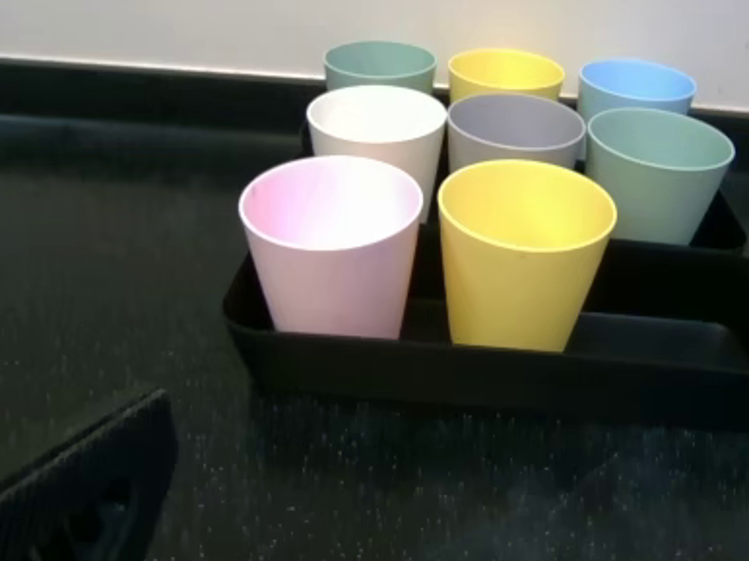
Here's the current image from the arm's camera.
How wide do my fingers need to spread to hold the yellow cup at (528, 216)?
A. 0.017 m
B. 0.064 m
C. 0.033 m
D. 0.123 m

B

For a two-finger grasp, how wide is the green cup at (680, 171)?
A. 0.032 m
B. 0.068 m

B

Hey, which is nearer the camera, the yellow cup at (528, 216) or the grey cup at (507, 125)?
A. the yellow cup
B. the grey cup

A

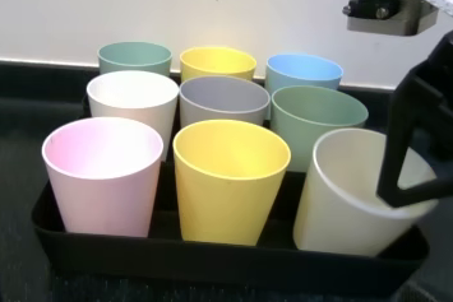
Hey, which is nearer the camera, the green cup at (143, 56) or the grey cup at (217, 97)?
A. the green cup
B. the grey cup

B

